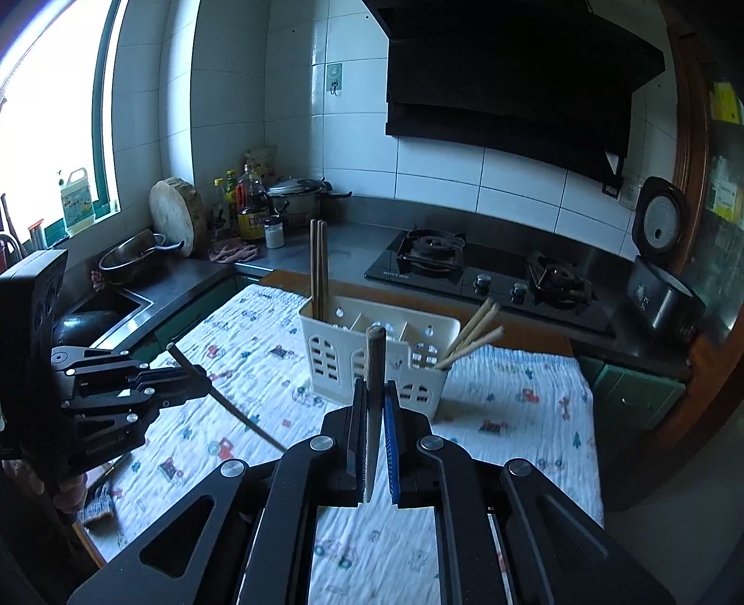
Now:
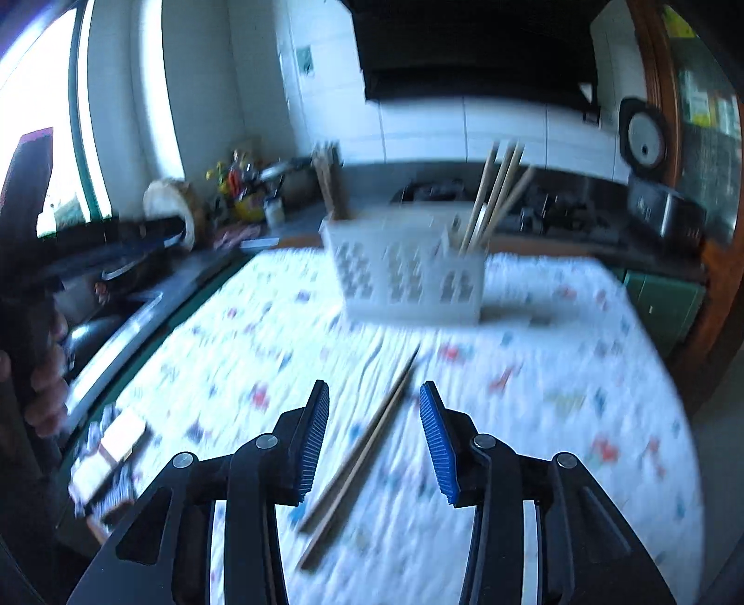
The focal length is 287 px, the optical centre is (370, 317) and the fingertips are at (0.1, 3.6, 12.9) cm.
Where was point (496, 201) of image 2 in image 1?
[463, 341]
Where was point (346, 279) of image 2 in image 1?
[315, 361]
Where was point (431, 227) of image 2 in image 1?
[398, 342]
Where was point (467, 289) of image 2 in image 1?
[423, 397]
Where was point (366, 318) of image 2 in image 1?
[329, 396]
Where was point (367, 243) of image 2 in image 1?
[336, 343]
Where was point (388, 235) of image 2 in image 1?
[356, 341]
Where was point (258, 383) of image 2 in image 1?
[226, 437]
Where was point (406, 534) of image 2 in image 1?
[323, 591]
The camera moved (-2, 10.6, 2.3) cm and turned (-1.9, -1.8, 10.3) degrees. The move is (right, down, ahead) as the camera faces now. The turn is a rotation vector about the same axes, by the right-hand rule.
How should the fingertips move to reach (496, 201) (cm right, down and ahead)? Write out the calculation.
Match in image 1: (463, 341)
Lens distortion: too large to triangulate
Depth ≈ 23.9 cm
Right of the camera ≈ 12.0 cm
Down from the camera ≈ -11.0 cm
Offset = (right, down, depth) - fingertips = (12.0, -11.0, 23.9) - (0.1, 3.6, 12.9) = (11.9, -14.6, 11.0) cm
Between the fingers? no
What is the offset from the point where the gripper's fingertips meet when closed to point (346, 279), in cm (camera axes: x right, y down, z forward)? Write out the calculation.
Match in image 1: (315, 361)
Lens distortion: small
Without the rotation = (315, 361) rotated by (1.9, 1.8, -10.3) degrees = (332, 359)
Shift in y = 359 - 279 = 80 px
Pixels from centre = 359 - 317 = 42 px
Depth = (focal length · move down - pixels from centre · move ahead) / shift = (287 · 10.6 - 42 · 2.3) / 80 = (3042.2 - 96.6) / 80 = 2945.6 / 80 = 36.8 cm
Right of the camera = (x - centre x) · depth / focal length = (346 - 370) · 36.8 / 287 = -3.1 cm
Down from the camera = (y - centre y) · depth / focal length = (279 - 317) · 36.8 / 287 = -4.9 cm
Offset = (right, down, depth) - fingertips = (-3.1, -4.9, 36.8) - (0.1, 3.6, 12.9) = (-3.2, -8.5, 23.9) cm
Between the fingers? no
